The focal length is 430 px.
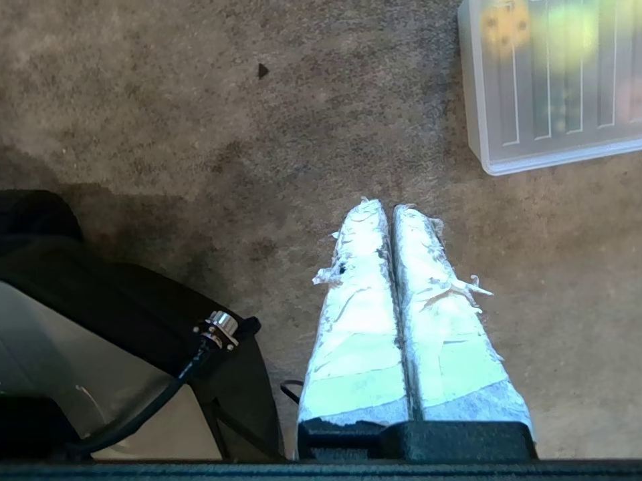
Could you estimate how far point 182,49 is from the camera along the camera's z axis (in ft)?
1.545

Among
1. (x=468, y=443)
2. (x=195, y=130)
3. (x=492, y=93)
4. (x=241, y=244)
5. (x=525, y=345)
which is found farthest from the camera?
(x=525, y=345)

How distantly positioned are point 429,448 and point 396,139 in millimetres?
466

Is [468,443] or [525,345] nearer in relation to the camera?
[468,443]

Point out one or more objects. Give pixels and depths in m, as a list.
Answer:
- yellow-green tennis ball (566, 28): 0.404 m
- yellow die (505, 23): 0.404 m

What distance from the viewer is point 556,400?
0.628 meters

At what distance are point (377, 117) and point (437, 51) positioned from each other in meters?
0.095

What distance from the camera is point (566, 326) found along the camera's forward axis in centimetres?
58.2

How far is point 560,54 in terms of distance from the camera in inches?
16.21

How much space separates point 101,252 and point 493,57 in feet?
1.652

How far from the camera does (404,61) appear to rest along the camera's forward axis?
46.8 cm

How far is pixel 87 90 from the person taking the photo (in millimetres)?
488

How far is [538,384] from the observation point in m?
0.617

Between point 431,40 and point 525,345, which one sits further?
point 525,345

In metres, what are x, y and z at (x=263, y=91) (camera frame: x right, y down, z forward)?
(-0.063, -0.166, 0.484)

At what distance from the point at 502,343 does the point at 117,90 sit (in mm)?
583

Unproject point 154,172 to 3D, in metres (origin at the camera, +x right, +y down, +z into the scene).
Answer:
(-0.194, -0.080, 0.518)

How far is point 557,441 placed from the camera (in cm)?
65.7
